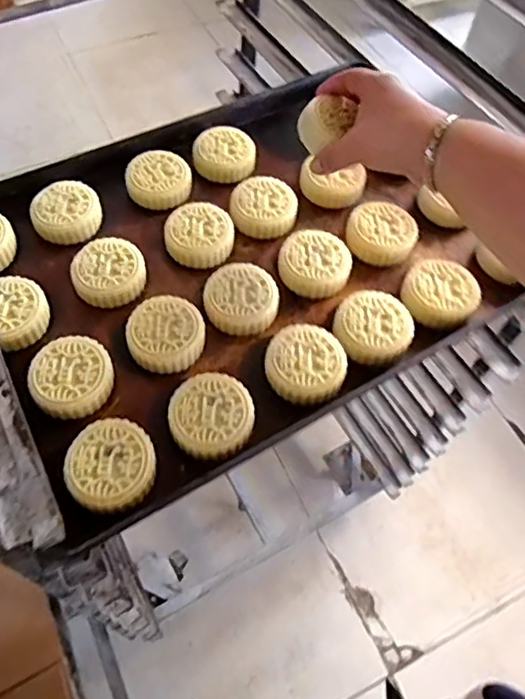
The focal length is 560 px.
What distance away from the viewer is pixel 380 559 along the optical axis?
52.74 inches

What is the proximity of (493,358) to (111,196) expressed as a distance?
536mm

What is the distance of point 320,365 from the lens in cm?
50.3

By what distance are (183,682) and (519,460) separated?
961mm

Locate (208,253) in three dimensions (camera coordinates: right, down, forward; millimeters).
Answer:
(-55, -99, 569)

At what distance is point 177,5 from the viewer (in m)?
2.38

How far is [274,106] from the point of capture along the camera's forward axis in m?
0.71

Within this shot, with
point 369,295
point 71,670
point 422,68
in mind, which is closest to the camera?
point 369,295

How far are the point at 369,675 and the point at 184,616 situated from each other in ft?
1.33

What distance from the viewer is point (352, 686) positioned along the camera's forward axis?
1214 mm

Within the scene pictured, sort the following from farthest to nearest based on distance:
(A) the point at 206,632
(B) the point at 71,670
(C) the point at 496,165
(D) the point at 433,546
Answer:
(D) the point at 433,546, (A) the point at 206,632, (B) the point at 71,670, (C) the point at 496,165

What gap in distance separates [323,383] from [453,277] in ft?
0.59

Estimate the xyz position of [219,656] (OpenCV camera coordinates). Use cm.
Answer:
(-9.2, 63.5, 120.0)

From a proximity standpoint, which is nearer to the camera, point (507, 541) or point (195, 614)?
point (195, 614)

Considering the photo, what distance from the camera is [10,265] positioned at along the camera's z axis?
55.8 cm

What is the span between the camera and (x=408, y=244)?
58.2 centimetres

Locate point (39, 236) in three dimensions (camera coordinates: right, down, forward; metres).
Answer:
(-0.236, -0.120, 0.583)

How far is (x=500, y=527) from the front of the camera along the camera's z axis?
1.42m

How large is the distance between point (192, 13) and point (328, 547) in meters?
2.27

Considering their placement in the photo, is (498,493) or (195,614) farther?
(498,493)

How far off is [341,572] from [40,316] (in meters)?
1.03

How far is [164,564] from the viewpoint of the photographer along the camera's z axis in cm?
119.0

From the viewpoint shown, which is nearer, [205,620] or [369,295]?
[369,295]
